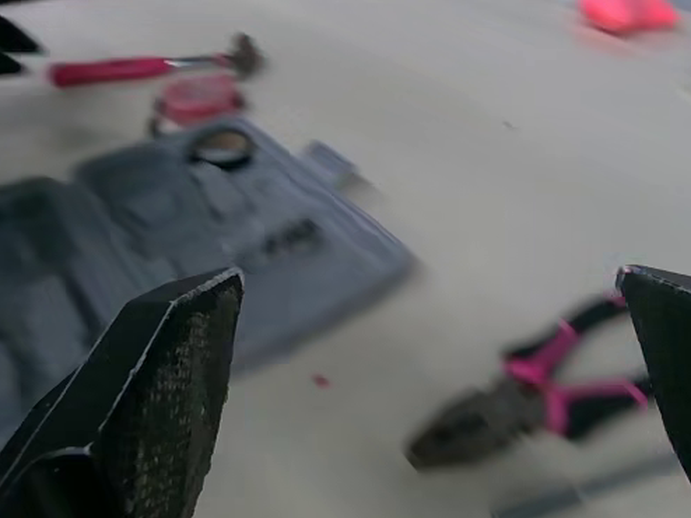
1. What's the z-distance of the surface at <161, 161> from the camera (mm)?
I'd estimate 368 mm.
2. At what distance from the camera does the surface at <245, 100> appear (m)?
Maybe 0.449 m.
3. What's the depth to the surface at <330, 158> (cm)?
Estimated at 33.8 cm.
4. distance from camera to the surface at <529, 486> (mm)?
Estimated at 204 mm.
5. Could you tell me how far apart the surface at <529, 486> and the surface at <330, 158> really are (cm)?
approx 21.5 cm
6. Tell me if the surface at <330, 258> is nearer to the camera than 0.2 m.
No.
